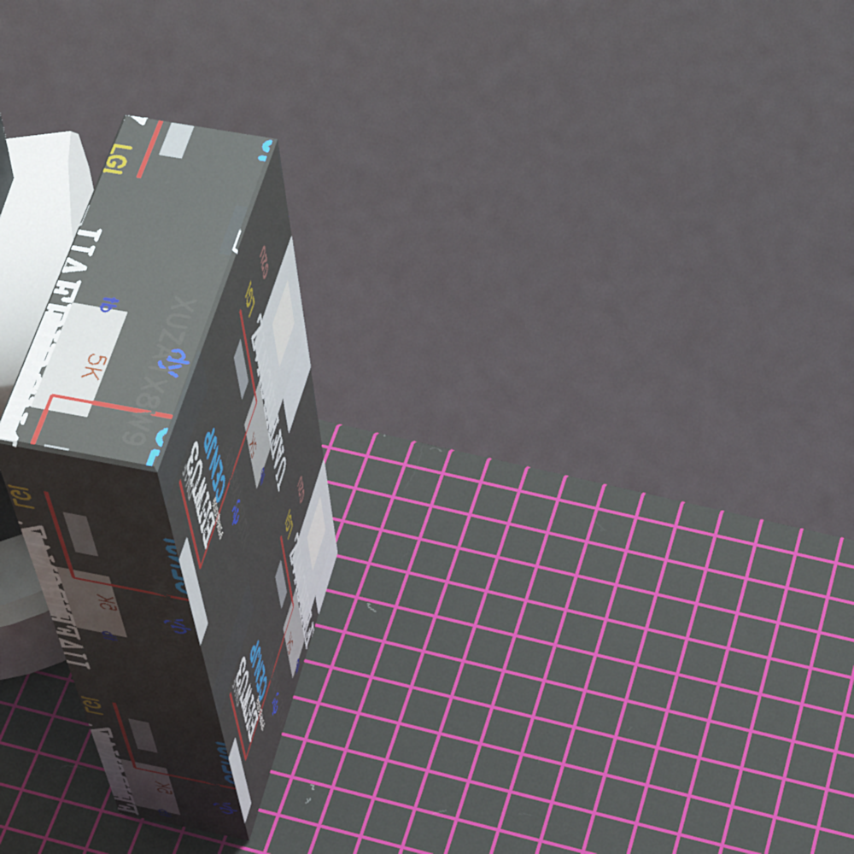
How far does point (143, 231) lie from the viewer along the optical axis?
1.709 feet

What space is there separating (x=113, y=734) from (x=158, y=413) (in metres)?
0.131

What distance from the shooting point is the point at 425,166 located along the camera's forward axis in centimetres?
110.5

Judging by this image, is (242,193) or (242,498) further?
(242,498)

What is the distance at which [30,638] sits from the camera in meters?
0.646

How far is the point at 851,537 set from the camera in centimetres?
125.2

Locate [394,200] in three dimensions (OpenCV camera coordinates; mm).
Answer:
(-15, -105, 1132)

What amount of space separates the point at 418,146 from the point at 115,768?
530mm

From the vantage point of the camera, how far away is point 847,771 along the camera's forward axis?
637 mm

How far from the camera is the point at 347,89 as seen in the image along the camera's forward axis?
107.7cm

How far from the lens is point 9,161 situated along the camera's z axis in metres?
0.579

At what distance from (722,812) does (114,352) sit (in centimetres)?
22.3

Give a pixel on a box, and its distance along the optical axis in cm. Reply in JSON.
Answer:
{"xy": [177, 470], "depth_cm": 50.2}

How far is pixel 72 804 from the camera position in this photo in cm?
64.2

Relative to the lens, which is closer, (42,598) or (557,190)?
(42,598)

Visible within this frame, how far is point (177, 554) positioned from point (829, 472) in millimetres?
740

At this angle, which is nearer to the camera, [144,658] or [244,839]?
[144,658]

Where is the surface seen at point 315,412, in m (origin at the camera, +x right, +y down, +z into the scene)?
(-0.028, -0.004, 0.621)
